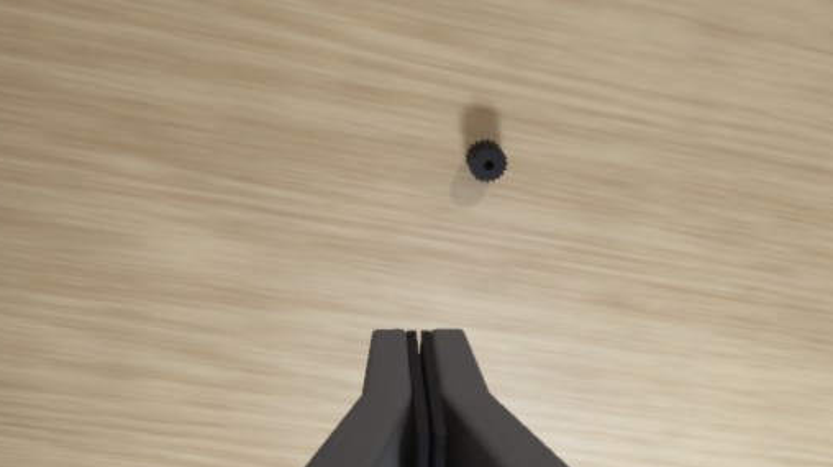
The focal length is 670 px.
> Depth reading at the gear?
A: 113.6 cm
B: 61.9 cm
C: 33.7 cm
C: 33.7 cm
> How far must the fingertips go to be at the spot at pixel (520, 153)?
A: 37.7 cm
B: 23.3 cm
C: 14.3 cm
B: 23.3 cm
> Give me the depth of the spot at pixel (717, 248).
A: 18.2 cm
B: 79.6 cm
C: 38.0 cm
C: 38.0 cm
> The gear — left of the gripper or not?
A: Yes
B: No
B: No
